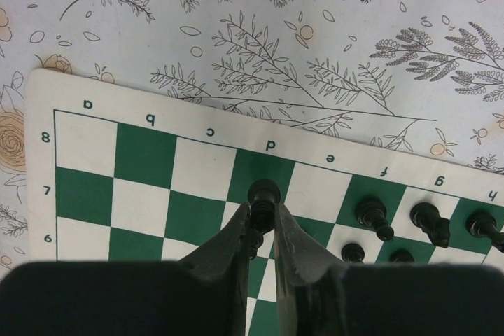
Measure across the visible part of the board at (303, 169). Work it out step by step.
True span ≈ 29.6 cm
Edges: (26, 164), (491, 173)
Span in pixels = √((491 − 26)² + (173 − 164)²) = 465 px
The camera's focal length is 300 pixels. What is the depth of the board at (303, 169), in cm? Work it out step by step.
Distance from the camera = focal length × true span / span in pixels = 300 × 29.6 / 465 = 19.1 cm
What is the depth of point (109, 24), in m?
0.165
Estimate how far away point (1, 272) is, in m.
0.220
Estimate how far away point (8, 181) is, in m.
0.197
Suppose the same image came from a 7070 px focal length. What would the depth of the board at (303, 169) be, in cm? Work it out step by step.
Distance from the camera = focal length × true span / span in pixels = 7070 × 29.6 / 465 = 450.0 cm
